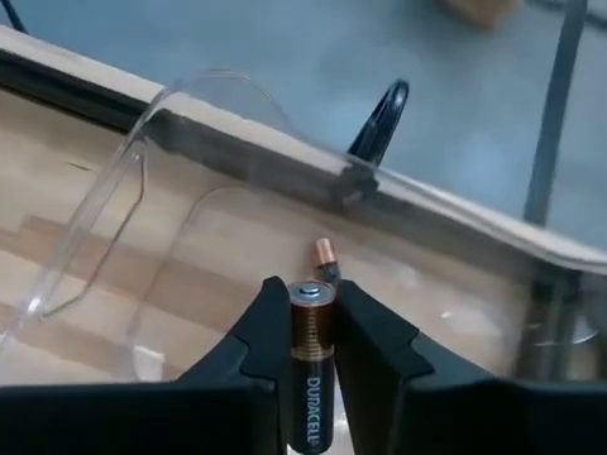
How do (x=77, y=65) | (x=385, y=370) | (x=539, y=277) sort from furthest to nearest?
(x=539, y=277)
(x=77, y=65)
(x=385, y=370)

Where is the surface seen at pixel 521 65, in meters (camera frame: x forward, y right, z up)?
(1.349, 0.694, 0.519)

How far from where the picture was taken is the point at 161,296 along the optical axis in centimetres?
25.1

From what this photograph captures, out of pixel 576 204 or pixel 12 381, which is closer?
pixel 12 381

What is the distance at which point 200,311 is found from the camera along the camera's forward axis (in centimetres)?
25.2

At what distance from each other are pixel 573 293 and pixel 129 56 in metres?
1.189

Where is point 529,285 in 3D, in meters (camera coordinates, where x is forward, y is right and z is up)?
(0.291, 0.155, -0.040)

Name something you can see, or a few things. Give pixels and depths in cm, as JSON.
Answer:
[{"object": "black-and-copper battery", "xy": [311, 348], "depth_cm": 9.4}]

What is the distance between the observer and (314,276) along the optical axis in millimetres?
269

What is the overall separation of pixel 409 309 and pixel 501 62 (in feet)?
4.357

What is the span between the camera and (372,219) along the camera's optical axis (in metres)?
0.281

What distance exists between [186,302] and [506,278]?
0.216 meters

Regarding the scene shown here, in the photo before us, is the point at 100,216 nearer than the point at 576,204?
Yes

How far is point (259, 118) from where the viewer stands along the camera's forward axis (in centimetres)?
28.6

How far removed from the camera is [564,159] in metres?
1.306

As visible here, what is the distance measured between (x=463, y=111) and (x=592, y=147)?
44.7 centimetres

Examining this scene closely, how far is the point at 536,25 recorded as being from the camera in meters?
1.395

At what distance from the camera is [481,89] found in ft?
4.253
